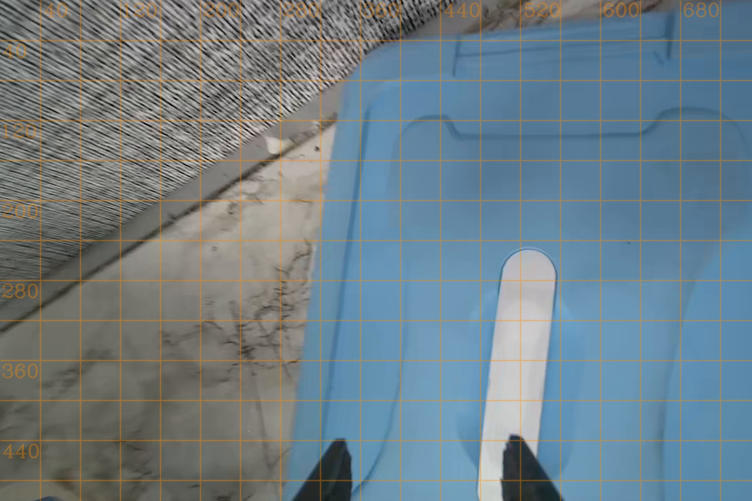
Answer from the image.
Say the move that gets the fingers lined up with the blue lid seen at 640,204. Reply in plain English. 9.8 cm right and 3.9 cm up, then it's aligned.
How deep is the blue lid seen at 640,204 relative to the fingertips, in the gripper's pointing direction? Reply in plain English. Approx. 8.5 cm.
